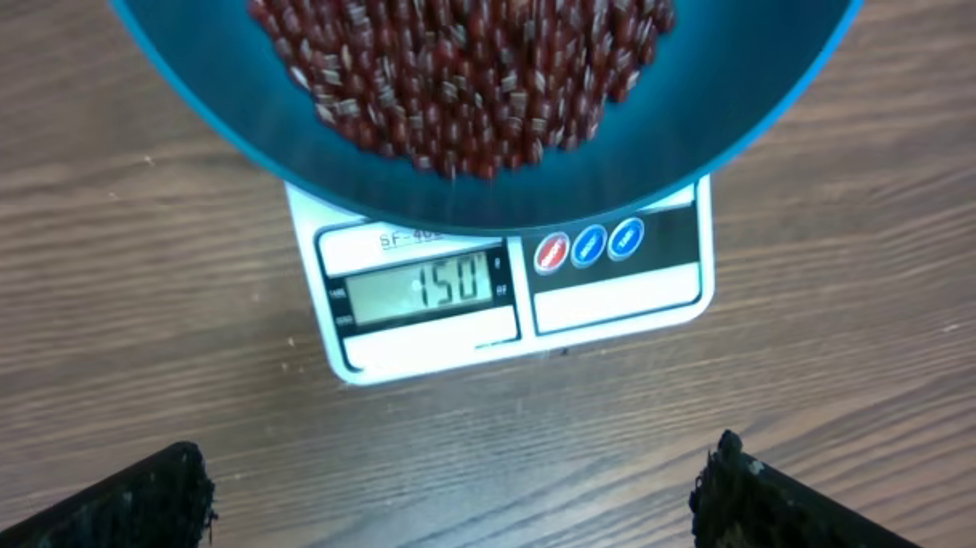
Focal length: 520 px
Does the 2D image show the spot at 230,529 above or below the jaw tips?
Below.
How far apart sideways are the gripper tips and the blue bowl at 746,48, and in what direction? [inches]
Right: 2.8 inches.
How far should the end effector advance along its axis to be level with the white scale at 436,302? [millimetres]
103 millimetres.
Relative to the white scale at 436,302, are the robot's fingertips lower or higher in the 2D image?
Lower.
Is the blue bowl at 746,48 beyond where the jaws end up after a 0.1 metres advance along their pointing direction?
No.
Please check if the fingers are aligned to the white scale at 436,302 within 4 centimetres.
Yes.
